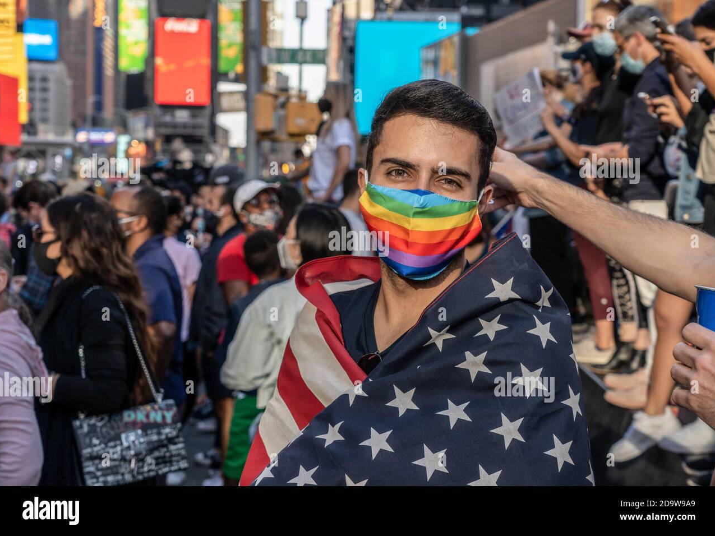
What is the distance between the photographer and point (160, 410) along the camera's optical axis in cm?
442

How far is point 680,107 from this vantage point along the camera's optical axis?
220 inches

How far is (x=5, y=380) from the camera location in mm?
3664

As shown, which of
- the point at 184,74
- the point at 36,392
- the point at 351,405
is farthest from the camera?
the point at 184,74

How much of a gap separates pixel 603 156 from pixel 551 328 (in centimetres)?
467

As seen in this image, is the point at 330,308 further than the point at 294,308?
No

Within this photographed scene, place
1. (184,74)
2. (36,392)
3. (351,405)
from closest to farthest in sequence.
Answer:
(351,405) → (36,392) → (184,74)

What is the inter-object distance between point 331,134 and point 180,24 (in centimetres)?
3728

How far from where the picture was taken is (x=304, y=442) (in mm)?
2416

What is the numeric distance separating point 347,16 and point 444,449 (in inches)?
3034

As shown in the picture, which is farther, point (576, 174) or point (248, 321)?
point (576, 174)

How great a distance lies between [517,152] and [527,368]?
633 cm

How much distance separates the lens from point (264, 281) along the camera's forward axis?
5837 mm

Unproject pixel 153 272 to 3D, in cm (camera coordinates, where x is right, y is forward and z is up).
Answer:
(-144, 629, -3)

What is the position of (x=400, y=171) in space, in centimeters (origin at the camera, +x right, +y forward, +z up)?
(13, 274, 30)

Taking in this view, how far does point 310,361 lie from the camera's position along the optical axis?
263 cm

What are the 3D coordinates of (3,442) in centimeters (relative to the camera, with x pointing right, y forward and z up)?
(-145, 362, -71)

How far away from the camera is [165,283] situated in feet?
20.8

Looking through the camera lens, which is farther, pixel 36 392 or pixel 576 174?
pixel 576 174

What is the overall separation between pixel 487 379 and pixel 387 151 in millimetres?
799

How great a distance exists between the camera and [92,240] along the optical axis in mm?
4627

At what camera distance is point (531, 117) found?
8021 millimetres

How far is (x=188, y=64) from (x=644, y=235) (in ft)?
145
